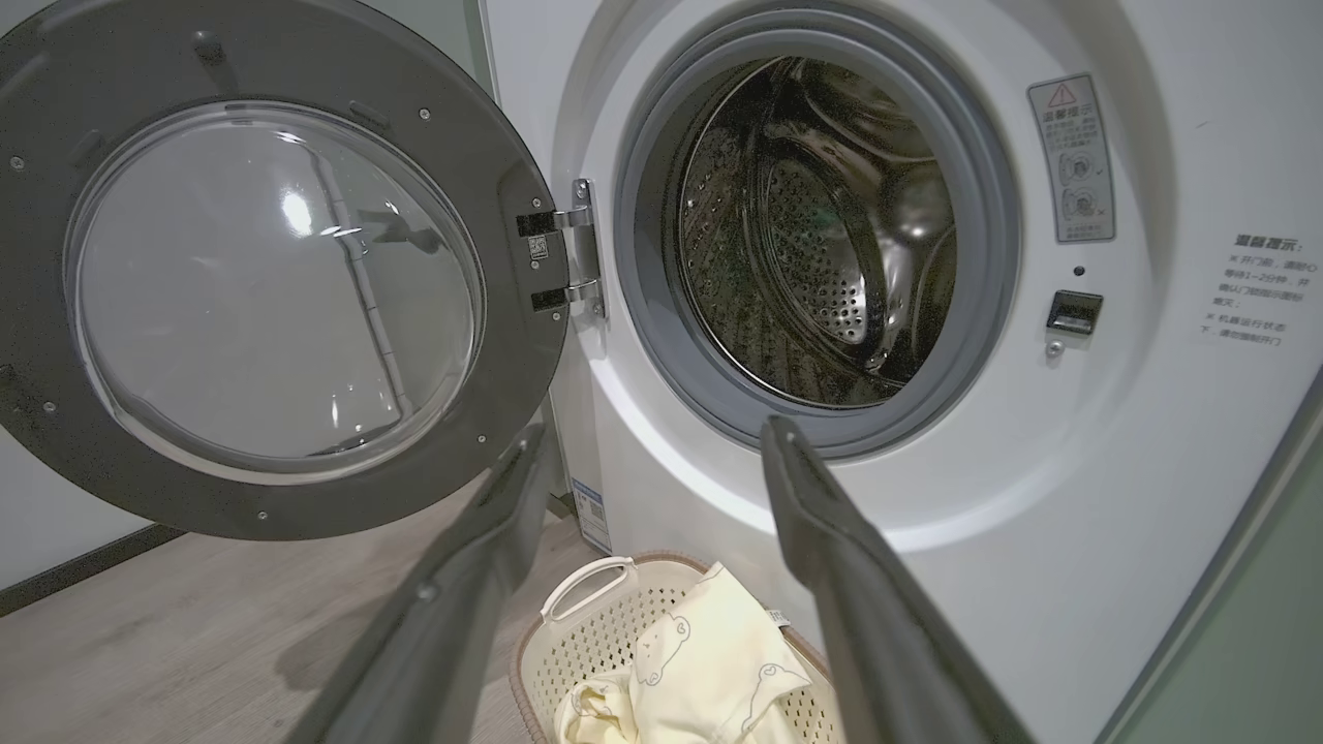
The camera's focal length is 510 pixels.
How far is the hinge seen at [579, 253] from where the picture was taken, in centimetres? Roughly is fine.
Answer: approx. 52 centimetres
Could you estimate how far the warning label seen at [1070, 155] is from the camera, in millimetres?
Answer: approx. 244 millimetres
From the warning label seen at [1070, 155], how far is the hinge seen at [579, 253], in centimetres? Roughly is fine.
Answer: approx. 40 centimetres
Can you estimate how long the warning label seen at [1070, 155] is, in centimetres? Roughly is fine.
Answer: approx. 8 centimetres
